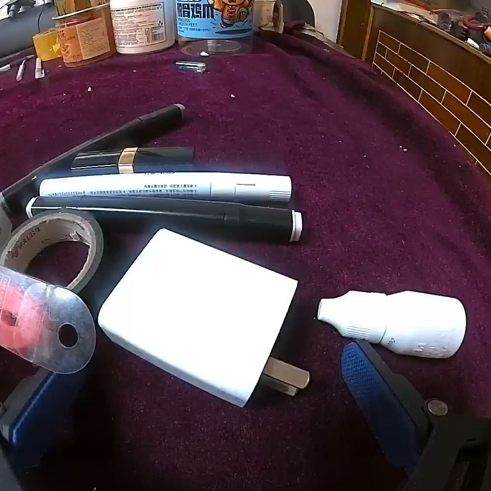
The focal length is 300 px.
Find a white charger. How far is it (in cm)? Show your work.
Pixel: (199, 312)
Edges: (189, 382), (240, 259)
Size in pixels = sqrt((240 - 189)**2 + (382 - 259)**2) = 133 px
Physical size ~ 4.5 cm
Depth = focal length * physical size / size in pixels = 300 * 4.5 / 133 = 10.2 cm
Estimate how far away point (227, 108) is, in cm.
22.5
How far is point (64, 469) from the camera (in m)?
0.082
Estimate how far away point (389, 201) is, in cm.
16.4
